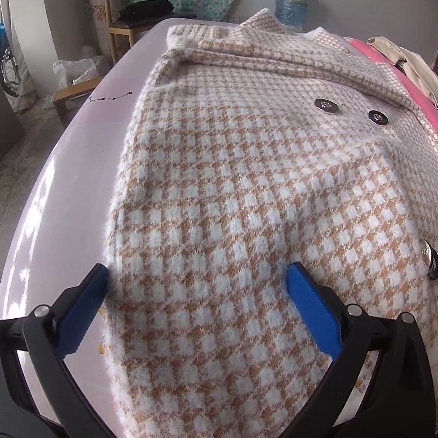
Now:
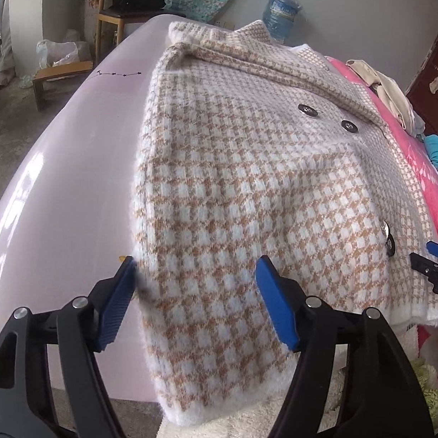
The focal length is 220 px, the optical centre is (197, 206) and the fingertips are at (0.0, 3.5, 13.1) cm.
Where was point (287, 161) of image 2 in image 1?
[294, 182]
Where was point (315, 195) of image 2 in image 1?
[334, 221]
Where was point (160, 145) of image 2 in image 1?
[132, 187]
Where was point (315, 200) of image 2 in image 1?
[335, 228]
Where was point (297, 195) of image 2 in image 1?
[309, 226]
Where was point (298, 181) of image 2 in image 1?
[308, 208]
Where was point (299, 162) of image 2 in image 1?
[311, 181]
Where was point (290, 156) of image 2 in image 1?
[299, 173]
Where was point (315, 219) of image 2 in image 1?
[334, 252]
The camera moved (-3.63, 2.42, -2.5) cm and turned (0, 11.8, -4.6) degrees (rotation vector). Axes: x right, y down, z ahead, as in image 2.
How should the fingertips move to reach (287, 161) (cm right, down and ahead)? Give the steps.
Same point in image 1: (294, 182)
Lens distortion: small
With the camera's turn undone = (294, 182) rotated by (0, -11.8, 4.6) degrees = (245, 189)
Parallax in x = 245 - 287 = -42 px
Pixels from centre = 245 - 197 = 48 px
Depth = (focal length * move right - pixels from centre * move ahead) / parallax = (220 * (-3.63) - 48 * (-2.5)) / (-42) = (-798.6 - (-120)) / (-42) = -678.6 / (-42) = 16.2 cm
Right of the camera ~ 7.1 cm
Down from the camera ~ -3.5 cm
Offset = (right, down, depth) - fingertips = (7.1, -3.5, 16.2) - (0.0, 3.5, 13.1) = (7.1, -7.0, 3.1) cm
Between the fingers? no
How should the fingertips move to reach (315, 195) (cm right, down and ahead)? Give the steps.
Same point in image 1: (334, 221)
Lens distortion: large, but it has little effect on this depth
With the camera's turn undone = (334, 221) rotated by (0, -11.8, 4.6) degrees = (276, 228)
Parallax in x = 276 - 315 = -39 px
Pixels from centre = 276 - 197 = 79 px
Depth = (focal length * move right - pixels from centre * move ahead) / parallax = (220 * (-3.63) - 79 * (-2.5)) / (-39) = (-798.6 - (-197.5)) / (-39) = -601.1 / (-39) = 15.4 cm
Right of the camera ~ 9.2 cm
Down from the camera ~ -0.8 cm
Offset = (right, down, depth) - fingertips = (9.2, -0.8, 15.4) - (0.0, 3.5, 13.1) = (9.2, -4.3, 2.3) cm
Between the fingers? no
